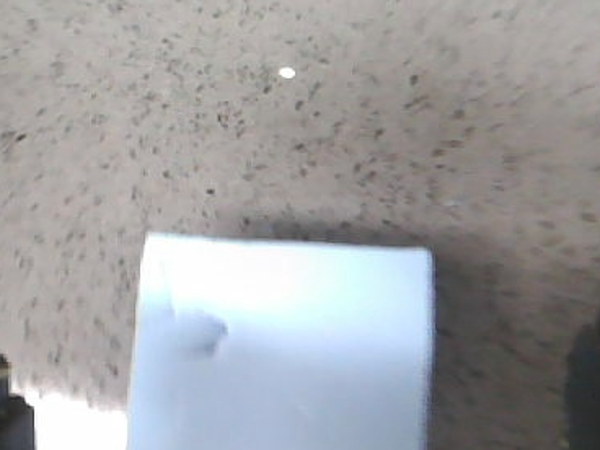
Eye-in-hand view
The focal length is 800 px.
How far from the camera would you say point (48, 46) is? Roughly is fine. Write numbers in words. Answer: twenty-four centimetres
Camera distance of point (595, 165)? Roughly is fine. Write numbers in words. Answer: twenty-two centimetres
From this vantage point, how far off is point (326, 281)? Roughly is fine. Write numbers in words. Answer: seventeen centimetres
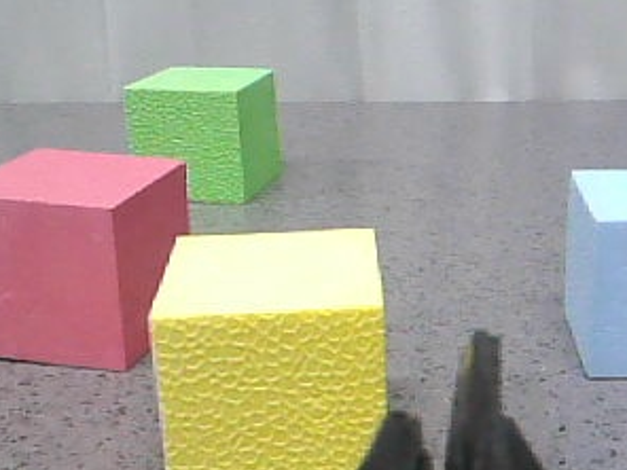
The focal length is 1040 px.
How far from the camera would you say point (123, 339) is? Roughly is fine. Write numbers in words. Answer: thirty-seven centimetres
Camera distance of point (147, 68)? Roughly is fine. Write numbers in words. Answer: eighty centimetres
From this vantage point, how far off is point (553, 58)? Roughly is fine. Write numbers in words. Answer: seventy-seven centimetres
